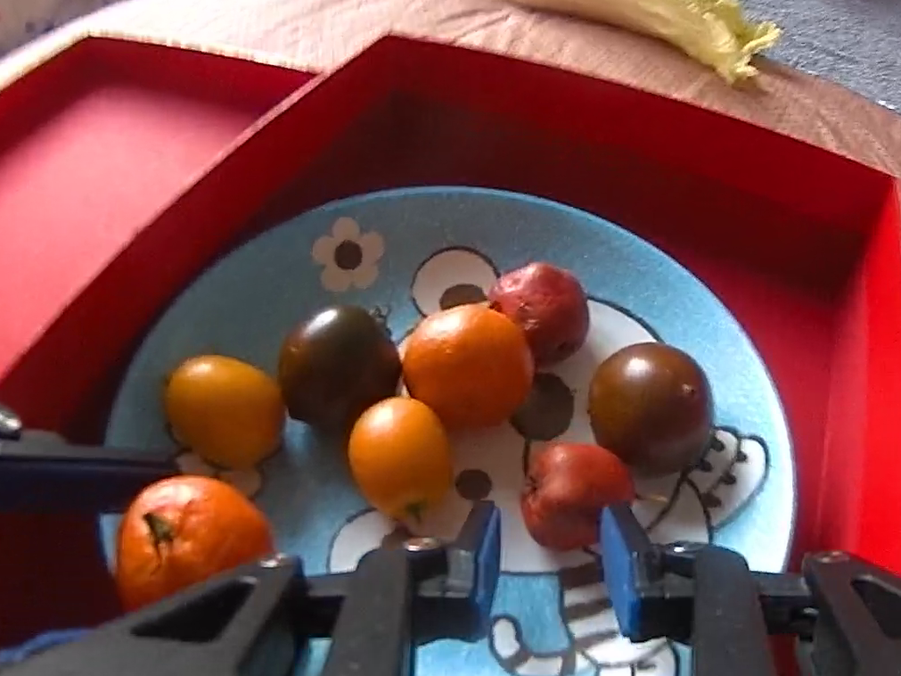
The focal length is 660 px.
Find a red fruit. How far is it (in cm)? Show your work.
Pixel: (574, 482)
Edges: (532, 535), (607, 451)
Apparent size = sqrt((607 - 532)^2 + (535 - 451)^2) = 113 px
Physical size: about 3.1 cm
Distance = focal length * physical size / apparent size = 660 * 3.1 / 113 = 18.1 cm
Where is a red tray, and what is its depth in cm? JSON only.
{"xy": [64, 211], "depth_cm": 25.9}
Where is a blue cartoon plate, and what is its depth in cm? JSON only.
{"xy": [401, 251], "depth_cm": 24.5}
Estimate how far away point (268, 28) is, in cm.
39.1
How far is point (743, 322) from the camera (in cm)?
25.5
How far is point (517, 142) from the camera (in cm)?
28.3
